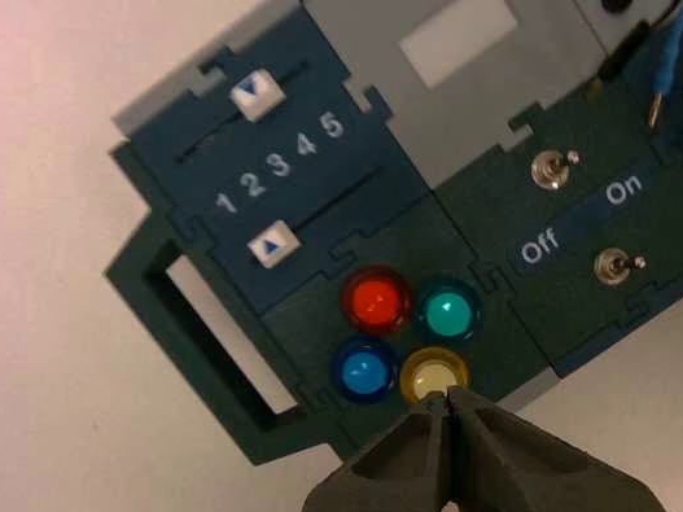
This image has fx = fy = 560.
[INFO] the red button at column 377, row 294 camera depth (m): 0.253
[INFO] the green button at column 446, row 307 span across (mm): 21
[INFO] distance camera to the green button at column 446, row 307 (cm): 25.4
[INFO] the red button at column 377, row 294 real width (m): 0.031
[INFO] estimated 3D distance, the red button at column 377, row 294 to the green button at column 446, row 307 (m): 0.031
